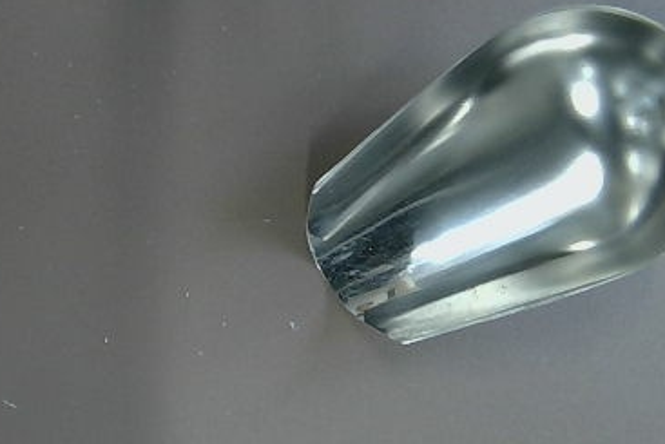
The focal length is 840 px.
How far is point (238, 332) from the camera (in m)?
0.337
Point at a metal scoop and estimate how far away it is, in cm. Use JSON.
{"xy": [524, 169], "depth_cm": 30.4}
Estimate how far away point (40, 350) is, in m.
0.339
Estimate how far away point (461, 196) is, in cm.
30.7
